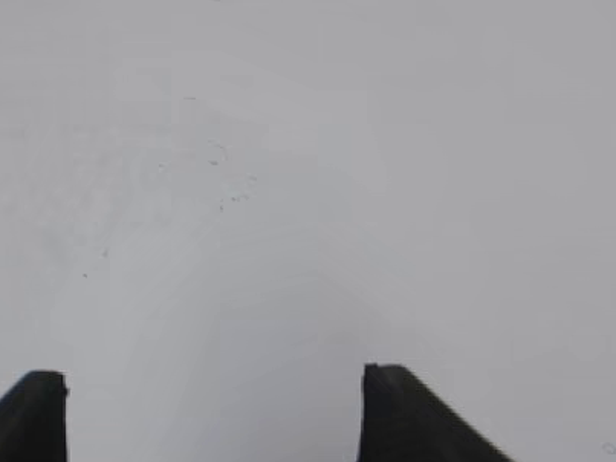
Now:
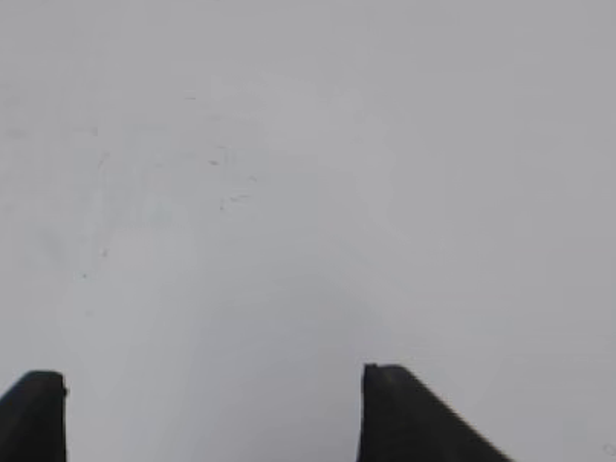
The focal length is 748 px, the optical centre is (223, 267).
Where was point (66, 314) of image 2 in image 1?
[67, 314]
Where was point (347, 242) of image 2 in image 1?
[347, 242]
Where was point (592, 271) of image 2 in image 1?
[591, 271]
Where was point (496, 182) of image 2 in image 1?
[495, 183]
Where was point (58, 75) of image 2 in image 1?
[59, 75]
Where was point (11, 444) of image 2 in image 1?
on the gripper
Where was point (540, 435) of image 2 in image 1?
[539, 435]
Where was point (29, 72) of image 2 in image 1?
[30, 72]
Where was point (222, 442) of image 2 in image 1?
[222, 442]
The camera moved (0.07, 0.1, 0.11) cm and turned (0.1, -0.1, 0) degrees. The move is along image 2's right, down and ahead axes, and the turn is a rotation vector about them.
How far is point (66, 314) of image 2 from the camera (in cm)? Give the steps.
Same point in image 1: (67, 314)
Lens distortion: small
Without the rotation = (67, 314) rotated by (-0.1, 0.1, 0) degrees = (68, 315)
Parallax in x = 68 - 66 = 2 px, too small to triangulate
Depth by eye ~ 40.8 cm
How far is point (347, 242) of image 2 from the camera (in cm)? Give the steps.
Same point in image 1: (347, 242)
Lens distortion: small
Without the rotation = (347, 242) rotated by (-0.1, 0.1, 0) degrees = (348, 243)
Parallax in x = 348 - 347 = 1 px, too small to triangulate
Depth by eye ~ 44.1 cm
